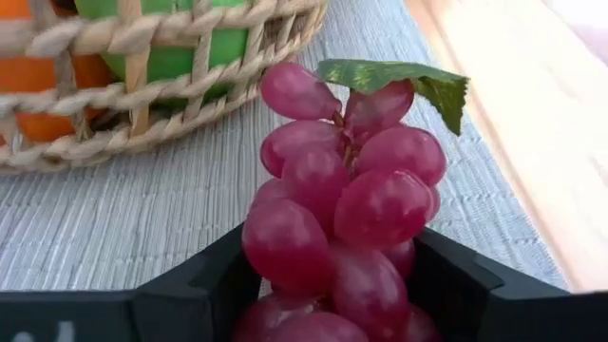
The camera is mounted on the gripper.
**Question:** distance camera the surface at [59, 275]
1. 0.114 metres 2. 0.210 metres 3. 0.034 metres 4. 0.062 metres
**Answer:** 1.

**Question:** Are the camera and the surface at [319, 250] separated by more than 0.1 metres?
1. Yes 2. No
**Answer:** 2.

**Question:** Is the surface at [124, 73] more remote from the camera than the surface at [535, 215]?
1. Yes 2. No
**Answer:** 2.

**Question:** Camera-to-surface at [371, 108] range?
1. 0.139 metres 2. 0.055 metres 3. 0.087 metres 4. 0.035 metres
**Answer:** 3.

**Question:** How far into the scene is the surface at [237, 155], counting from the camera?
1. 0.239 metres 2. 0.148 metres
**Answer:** 2.

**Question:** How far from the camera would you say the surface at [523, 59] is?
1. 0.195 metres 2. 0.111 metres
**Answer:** 1.

